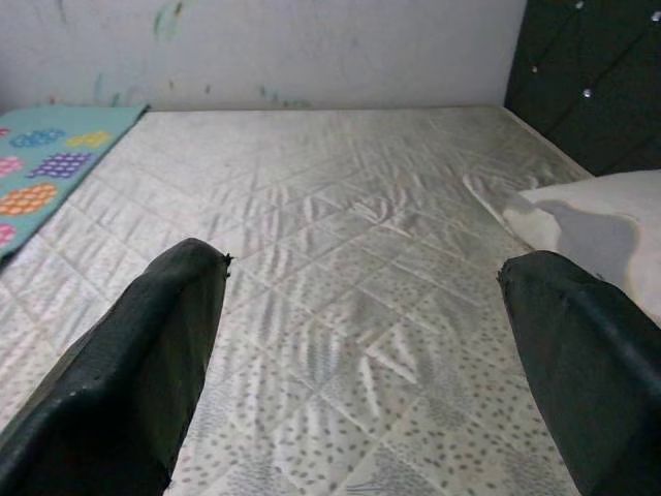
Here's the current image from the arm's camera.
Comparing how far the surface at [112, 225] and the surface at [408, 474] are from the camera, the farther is the surface at [112, 225].
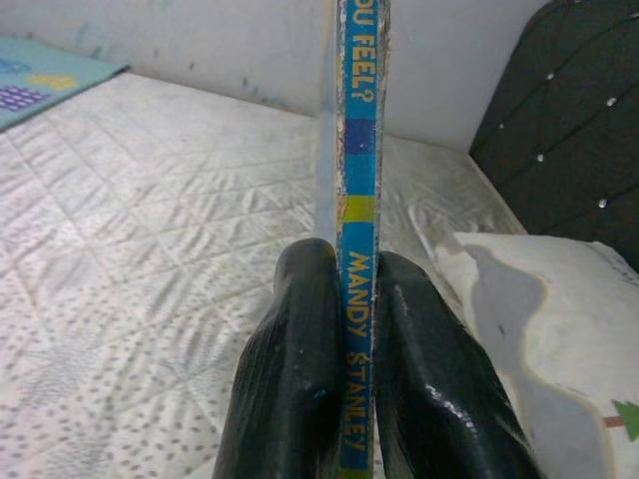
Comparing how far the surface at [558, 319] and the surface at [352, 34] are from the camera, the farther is the surface at [558, 319].
